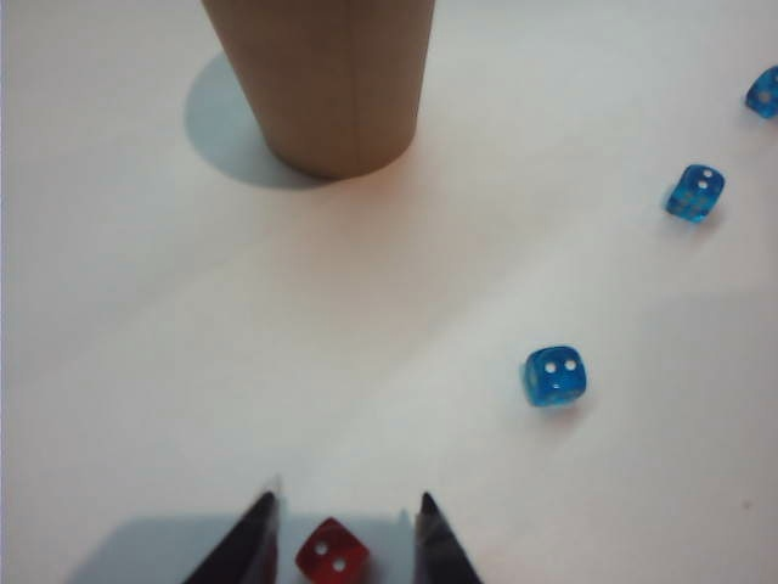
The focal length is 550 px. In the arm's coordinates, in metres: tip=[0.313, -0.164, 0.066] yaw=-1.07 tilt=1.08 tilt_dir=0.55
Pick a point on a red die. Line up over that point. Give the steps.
Red die: at (334, 559)
Where the gripper would land: (363, 537)
Error right in the picture ~ -0.006 m
Error up in the picture ~ -0.005 m
Picture right, in the arm's axes = (cos(yaw), sin(yaw)) = (cos(-1.07), sin(-1.07)) = (0.480, -0.877)
Picture up, in the arm's axes = (-sin(yaw), cos(yaw)) = (0.877, 0.480)
Move = error right * picture right + error up * picture up = -0.006 * (0.480, -0.877) + (-0.005) * (0.877, 0.480) = (-0.007, 0.003) m
Target = tip + move = (0.313, -0.164) + (-0.007, 0.003) = (0.306, -0.161) m
Distance to move = sqrt((-0.007)**2 + 0.003**2) = 0.008 m
Already lined up (within 0.02 m)? 0.008 < 0.02, so yes
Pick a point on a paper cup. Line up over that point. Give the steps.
Paper cup: at (326, 76)
Where the gripper would land: (363, 537)
Error right in the picture ~ -0.008 m
Error up in the picture ~ 0.097 m
Picture right, in the arm's axes = (cos(yaw), sin(yaw)) = (cos(-1.07), sin(-1.07)) = (0.480, -0.877)
Picture up, in the arm's axes = (-sin(yaw), cos(yaw)) = (0.877, 0.480)
Move = error right * picture right + error up * picture up = -0.008 * (0.480, -0.877) + 0.097 * (0.877, 0.480) = (0.081, 0.054) m
Target = tip + move = (0.313, -0.164) + (0.081, 0.054) = (0.394, -0.110) m
Distance to move = sqrt(0.081**2 + 0.054**2) = 0.097 m
Already lined up (within 0.02 m)? 0.097 >= 0.02, so no
